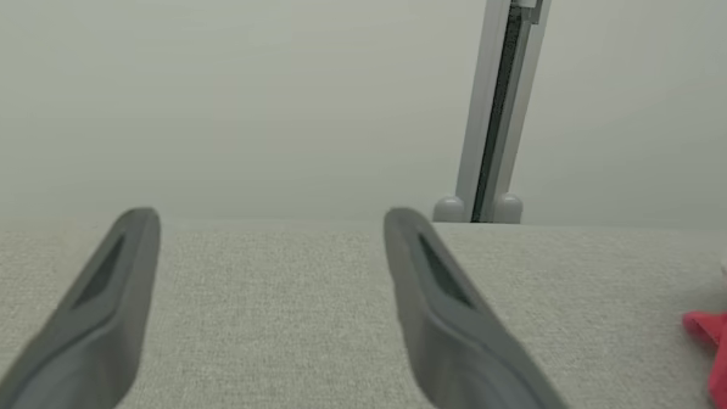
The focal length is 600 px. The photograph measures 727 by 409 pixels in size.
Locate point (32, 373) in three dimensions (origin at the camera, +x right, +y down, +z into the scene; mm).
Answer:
(-40, 20, 66)

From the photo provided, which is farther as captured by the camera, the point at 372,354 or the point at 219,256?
the point at 219,256

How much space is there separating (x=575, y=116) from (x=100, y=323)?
2.807 feet

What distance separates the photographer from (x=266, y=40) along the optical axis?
29.31 inches

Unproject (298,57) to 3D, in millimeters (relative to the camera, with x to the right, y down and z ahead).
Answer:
(-85, -190, 759)

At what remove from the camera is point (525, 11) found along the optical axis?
2.585ft

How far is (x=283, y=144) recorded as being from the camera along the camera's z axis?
803 mm

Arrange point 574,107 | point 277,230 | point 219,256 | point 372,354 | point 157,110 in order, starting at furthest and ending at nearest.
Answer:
point 574,107 > point 157,110 > point 277,230 > point 219,256 > point 372,354

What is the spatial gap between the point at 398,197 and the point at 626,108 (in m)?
0.335

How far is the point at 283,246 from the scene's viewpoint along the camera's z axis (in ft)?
1.444

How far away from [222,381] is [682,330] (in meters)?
0.272

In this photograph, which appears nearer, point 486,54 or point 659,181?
point 486,54

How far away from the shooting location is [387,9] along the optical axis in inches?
29.52

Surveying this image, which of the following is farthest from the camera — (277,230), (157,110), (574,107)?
(574,107)

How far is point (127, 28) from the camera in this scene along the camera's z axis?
714mm

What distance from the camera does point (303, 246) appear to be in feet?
1.446

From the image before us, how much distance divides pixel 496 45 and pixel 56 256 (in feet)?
1.973

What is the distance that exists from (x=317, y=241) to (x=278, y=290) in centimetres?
8.1

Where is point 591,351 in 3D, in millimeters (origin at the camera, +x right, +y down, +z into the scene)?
(126, 82, 341)

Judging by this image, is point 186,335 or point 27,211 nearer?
point 186,335

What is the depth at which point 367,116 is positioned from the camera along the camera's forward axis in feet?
2.637

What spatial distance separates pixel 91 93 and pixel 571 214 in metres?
0.705

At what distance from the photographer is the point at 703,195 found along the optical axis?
92.9 centimetres
